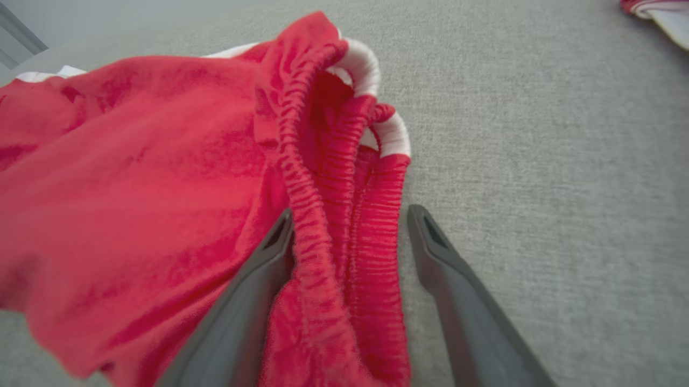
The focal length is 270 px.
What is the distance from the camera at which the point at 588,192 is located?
0.093m

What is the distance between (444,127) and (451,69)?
0.145 feet

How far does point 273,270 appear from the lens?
0.262 ft

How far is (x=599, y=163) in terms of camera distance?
0.098 metres

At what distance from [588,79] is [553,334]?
0.395ft

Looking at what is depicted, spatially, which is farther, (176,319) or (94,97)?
(94,97)

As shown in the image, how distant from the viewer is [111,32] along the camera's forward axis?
311 mm

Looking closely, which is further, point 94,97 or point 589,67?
point 94,97

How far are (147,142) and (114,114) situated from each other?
0.045 meters

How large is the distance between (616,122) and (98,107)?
26.4 centimetres

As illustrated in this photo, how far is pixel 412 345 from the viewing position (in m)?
0.081

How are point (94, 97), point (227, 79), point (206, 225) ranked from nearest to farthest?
point (206, 225)
point (227, 79)
point (94, 97)

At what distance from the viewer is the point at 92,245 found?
101 mm

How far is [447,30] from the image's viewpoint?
164 mm

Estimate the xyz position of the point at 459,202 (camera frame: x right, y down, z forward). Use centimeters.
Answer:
(4.3, 0.3, 10.0)

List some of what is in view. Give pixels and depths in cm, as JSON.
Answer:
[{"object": "bunched elastic waistband", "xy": [345, 177], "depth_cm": 9.6}]

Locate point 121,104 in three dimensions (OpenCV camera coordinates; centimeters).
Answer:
(-12.6, -5.1, 14.5)

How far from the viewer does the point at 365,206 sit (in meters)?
0.100
